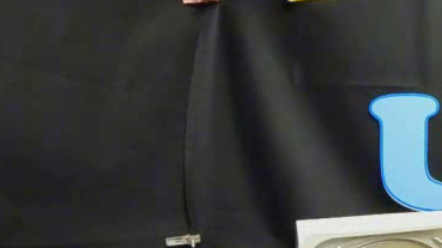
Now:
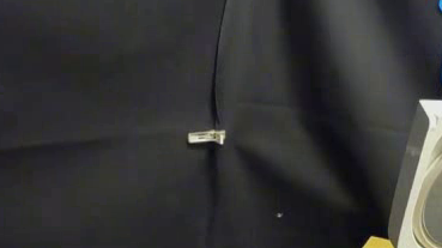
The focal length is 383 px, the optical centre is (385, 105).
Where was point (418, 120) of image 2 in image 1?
[297, 237]
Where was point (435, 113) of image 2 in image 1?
[305, 232]
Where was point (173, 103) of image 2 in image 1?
[151, 212]
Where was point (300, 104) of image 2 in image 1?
[260, 209]
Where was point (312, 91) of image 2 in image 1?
[268, 197]
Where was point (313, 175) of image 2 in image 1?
out of view
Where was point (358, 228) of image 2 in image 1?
out of view
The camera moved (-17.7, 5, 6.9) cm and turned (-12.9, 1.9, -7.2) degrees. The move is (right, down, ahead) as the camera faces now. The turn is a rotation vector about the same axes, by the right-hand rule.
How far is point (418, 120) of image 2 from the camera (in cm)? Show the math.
In image 1: (297, 237)
Lens distortion: too large to triangulate
Depth ~ 40.1 cm
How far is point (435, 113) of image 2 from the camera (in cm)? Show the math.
In image 1: (305, 232)
Lens distortion: too large to triangulate
Depth ~ 38.7 cm
